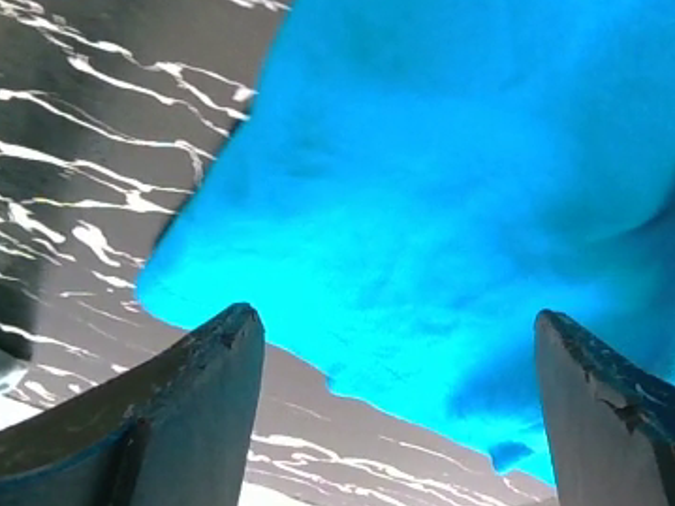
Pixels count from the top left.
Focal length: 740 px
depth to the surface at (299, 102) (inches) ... 6
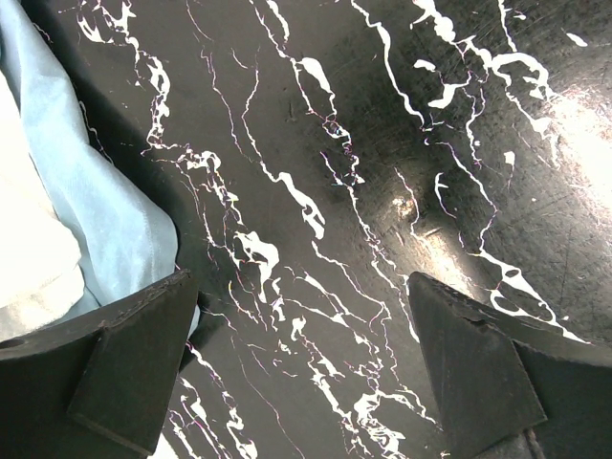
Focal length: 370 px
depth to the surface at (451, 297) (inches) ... 4
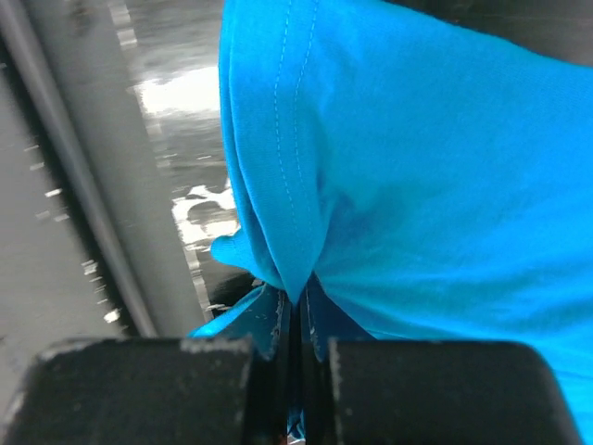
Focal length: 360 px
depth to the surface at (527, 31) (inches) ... 4
